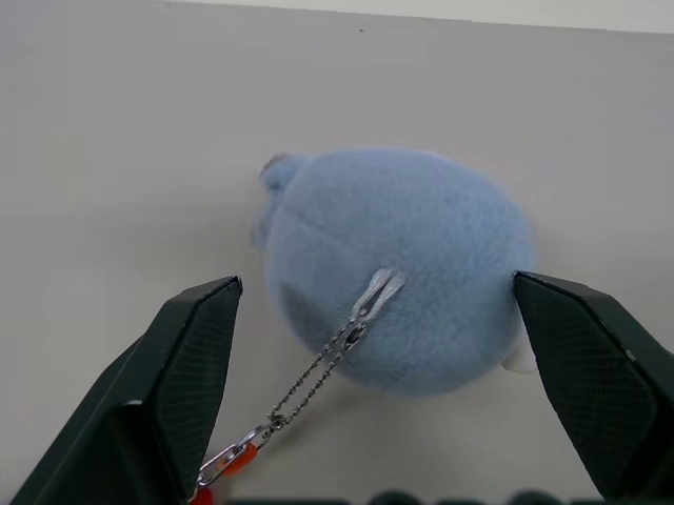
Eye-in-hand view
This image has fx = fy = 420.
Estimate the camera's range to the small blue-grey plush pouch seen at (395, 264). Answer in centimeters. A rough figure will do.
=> 10 centimeters.
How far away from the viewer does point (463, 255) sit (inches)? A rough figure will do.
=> 4 inches.
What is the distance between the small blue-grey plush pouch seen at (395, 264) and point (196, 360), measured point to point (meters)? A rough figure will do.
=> 0.05 meters.
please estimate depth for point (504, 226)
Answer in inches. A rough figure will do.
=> 4 inches.
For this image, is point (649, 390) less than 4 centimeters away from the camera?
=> No.
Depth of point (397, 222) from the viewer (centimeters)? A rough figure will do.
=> 10 centimeters.
